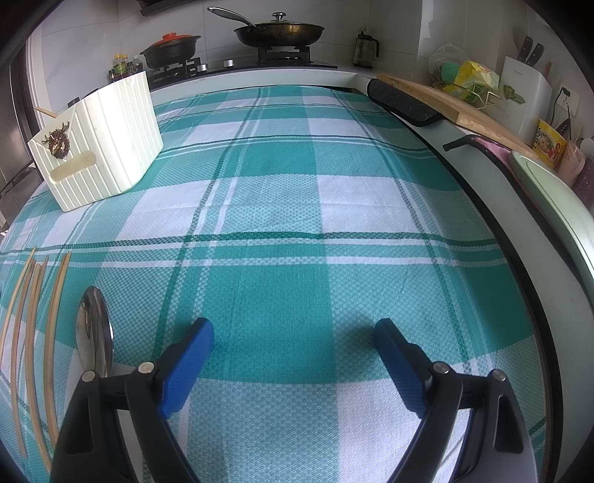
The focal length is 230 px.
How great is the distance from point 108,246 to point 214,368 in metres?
0.15

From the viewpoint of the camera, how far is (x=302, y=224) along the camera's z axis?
0.538ft

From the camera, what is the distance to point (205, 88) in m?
0.46

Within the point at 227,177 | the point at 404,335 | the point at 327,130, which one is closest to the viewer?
the point at 404,335

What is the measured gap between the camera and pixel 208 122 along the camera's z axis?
1.042 ft

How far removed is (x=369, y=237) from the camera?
0.511ft

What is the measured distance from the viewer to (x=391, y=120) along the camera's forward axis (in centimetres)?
33.3

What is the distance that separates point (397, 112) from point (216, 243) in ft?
1.21

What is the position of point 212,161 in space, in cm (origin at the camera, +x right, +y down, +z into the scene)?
(-8.9, -10.5, 22.6)

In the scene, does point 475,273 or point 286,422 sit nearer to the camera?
point 286,422

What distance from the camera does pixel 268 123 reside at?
0.30 metres

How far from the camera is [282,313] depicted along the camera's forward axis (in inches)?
4.81

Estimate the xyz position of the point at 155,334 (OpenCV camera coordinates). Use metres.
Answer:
(-0.081, 0.046, 0.111)

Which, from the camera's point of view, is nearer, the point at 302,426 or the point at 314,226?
the point at 302,426

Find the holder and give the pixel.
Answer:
[100, 145]

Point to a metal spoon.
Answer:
[94, 330]

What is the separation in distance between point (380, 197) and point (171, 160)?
244 mm

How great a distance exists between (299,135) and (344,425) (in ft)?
0.97

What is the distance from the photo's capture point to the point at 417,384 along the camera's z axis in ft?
0.20
